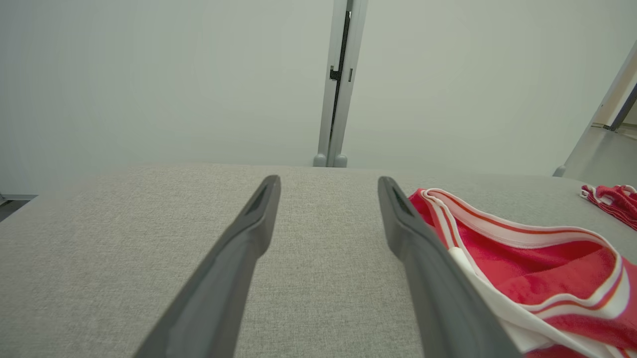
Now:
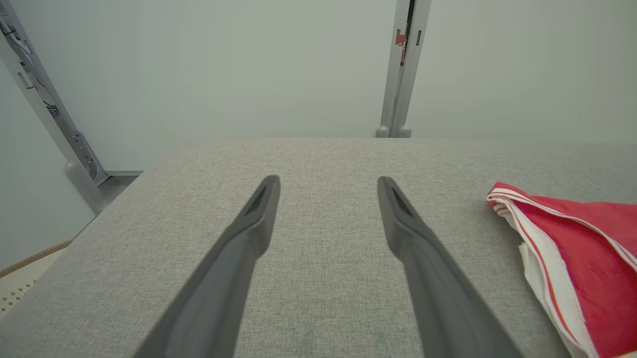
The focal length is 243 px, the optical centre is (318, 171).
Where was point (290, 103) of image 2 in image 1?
[226, 128]
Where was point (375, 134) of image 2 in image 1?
[313, 161]
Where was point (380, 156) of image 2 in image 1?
[300, 185]
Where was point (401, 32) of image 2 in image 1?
[334, 68]
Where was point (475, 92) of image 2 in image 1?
[401, 127]
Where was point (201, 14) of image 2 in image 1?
[130, 31]
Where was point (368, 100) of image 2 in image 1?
[305, 128]
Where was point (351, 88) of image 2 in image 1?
[288, 116]
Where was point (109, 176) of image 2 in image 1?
[7, 200]
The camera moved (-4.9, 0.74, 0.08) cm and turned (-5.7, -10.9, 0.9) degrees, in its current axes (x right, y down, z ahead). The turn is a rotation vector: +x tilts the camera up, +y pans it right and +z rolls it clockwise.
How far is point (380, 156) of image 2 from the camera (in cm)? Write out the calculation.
In image 1: (300, 185)
Lens distortion: small
Corrected for the turn = (300, 185) rotated by (5.7, 10.9, -0.9) degrees = (346, 161)
Disparity in x = 346 − 380 = -34 px
Pixels from centre = 346 − 318 = 28 px
Depth = (focal length × move right − pixels from centre × move ahead) ÷ disparity = (243 × (-4.9) − 28 × 0.08) ÷ (-34) = (-1190.7 − 2.24) ÷ (-34) = -1192.94 ÷ (-34) = 35.1 cm
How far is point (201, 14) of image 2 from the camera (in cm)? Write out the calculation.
In image 1: (130, 31)
Lens distortion: too large to triangulate
Depth ≈ 57.9 cm
